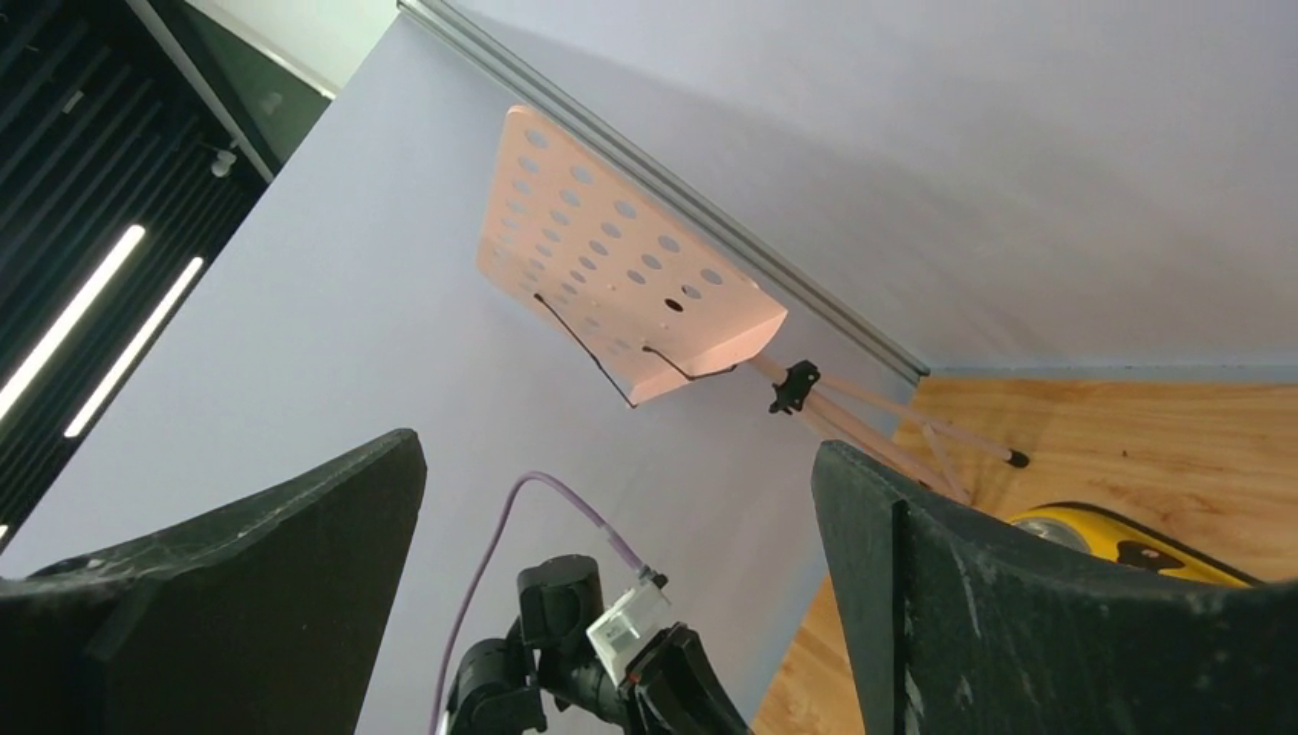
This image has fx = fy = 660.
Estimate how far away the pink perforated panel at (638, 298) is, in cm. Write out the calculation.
True size ~ 27.4 cm
Opposite edges: (493, 179), (724, 370)
Size in the image = sqrt((724 - 493)**2 + (370 - 179)**2) = 300 px
Distance from the camera = focal length * true size / size in the image = 660 * 27.4 / 300 = 60.3 cm
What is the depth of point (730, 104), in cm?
73.7
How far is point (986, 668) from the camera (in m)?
0.073
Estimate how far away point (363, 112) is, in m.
0.841
